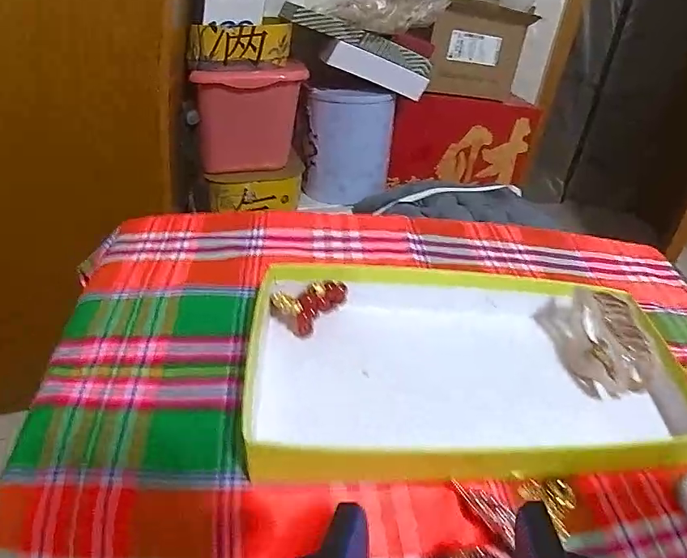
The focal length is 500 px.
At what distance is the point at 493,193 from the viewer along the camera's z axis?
1078 mm

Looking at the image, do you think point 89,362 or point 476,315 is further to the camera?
point 476,315

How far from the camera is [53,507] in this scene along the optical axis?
0.683 ft

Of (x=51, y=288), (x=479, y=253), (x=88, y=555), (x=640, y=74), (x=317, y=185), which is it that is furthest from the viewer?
(x=640, y=74)

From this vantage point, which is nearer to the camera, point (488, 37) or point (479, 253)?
point (479, 253)

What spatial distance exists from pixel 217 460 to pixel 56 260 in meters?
0.621

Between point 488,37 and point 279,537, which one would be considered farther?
point 488,37

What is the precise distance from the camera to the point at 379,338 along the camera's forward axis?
1.072 feet

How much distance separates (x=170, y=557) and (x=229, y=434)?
78 mm

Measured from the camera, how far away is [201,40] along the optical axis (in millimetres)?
840

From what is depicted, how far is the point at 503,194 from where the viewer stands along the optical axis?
107.4 cm

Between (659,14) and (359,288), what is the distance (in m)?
1.925

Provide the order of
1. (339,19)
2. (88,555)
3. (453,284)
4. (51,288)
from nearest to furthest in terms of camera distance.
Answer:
(88,555) < (453,284) < (51,288) < (339,19)

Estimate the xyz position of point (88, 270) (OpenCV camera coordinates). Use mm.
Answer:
(-271, -21, 480)

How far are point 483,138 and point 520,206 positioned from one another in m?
0.266

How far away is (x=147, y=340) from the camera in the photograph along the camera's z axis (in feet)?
1.041

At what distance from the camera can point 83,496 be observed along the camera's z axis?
0.215 meters

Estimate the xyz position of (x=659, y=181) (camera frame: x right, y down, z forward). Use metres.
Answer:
(1.309, -0.490, 1.811)

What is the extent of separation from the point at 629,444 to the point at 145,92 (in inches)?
26.81

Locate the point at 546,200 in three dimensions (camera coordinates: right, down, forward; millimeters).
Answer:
(803, -345, 1900)

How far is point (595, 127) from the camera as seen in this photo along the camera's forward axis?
5.697 ft

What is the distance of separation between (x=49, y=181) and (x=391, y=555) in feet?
2.260

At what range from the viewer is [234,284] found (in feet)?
1.225
